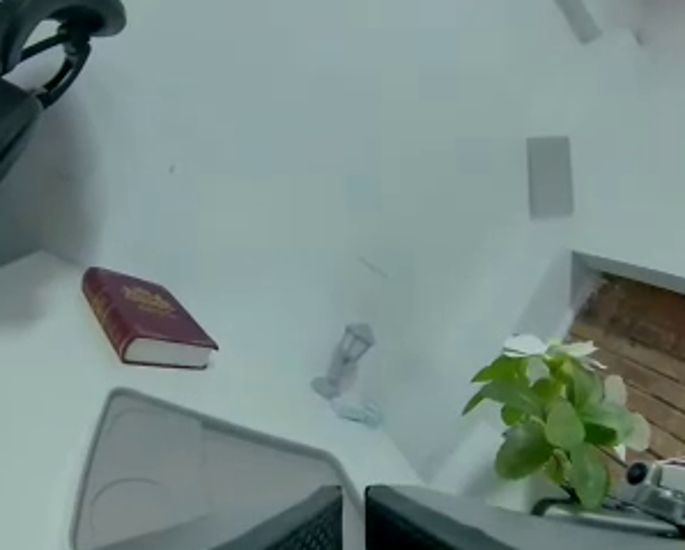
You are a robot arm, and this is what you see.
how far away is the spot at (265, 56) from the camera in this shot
636 mm
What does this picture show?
A dark red book lies on a white surface near a grey lantern-shaped object, with a leafy green plant with white flowers at the right and black gripper parts at the bottom edge.
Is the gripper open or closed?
It looks nearly closed.
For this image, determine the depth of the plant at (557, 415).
139 mm
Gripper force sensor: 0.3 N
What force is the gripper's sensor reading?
The gripper force sensor reads 0.3 N.
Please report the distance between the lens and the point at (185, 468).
276 mm
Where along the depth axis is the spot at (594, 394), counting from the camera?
154 mm
